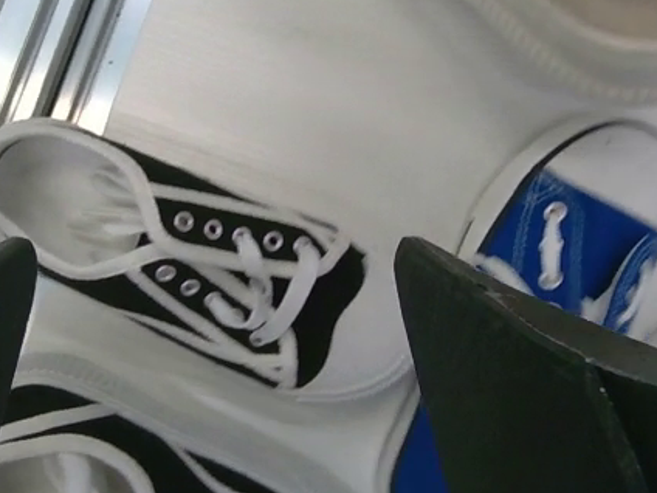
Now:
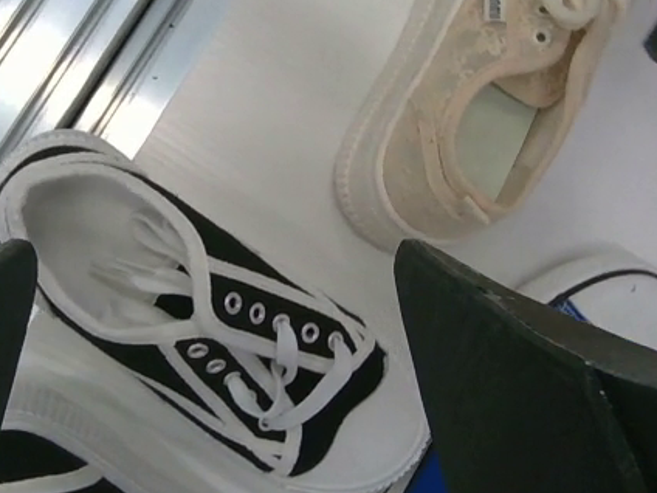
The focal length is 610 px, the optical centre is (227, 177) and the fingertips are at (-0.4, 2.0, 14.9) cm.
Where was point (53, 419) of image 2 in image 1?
[57, 372]
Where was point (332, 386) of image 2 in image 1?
[304, 286]
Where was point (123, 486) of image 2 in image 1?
[138, 420]
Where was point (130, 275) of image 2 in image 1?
[102, 225]
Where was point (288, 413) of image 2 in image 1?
[271, 319]
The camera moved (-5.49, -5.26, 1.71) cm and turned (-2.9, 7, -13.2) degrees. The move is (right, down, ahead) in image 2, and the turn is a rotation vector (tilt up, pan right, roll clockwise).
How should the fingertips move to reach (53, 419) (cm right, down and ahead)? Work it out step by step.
Match in image 1: (57, 372)
Lens distortion: small
Corrected for the turn = (57, 372) rotated by (2.9, -7, 13.2) degrees = (-62, 293)
Shift in y = 293 - 419 = -126 px
Pixels from centre = 293 - 177 = 116 px
Depth = (focal length * move down - pixels from centre * move ahead) / shift = (610 * (-5.26) - 116 * 1.71) / (-126) = (-3208.6 - 198.36) / (-126) = -3406.96 / (-126) = 27.0 cm
Right of the camera ~ -7.8 cm
Down from the camera ~ 10.9 cm
Offset = (right, down, depth) - fingertips = (-7.8, 10.9, 27.0) - (-0.4, 2.0, 14.9) = (-7.4, 8.9, 12.1) cm
Between the fingers? no
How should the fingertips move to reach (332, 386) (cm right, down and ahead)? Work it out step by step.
Match in image 1: (304, 286)
Lens distortion: small
Corrected for the turn = (304, 286) rotated by (2.9, -7, 13.2) degrees = (206, 260)
Shift in x = 206 - 332 = -126 px
Pixels from centre = 206 - 227 = -21 px
Depth = (focal length * move right - pixels from centre * move ahead) / shift = (610 * (-5.49) - (-21) * 1.71) / (-126) = (-3348.9 - (-35.91)) / (-126) = -3312.99 / (-126) = 26.3 cm
Right of the camera = (x - centre x) * depth / focal length = (332 - 227) * 26.3 / 610 = 4.5 cm
Down from the camera = (y - centre y) * depth / focal length = (386 - 177) * 26.3 / 610 = 9.0 cm
Offset = (right, down, depth) - fingertips = (4.5, 9.0, 26.3) - (-0.4, 2.0, 14.9) = (4.9, 7.0, 11.4) cm
Between the fingers? no
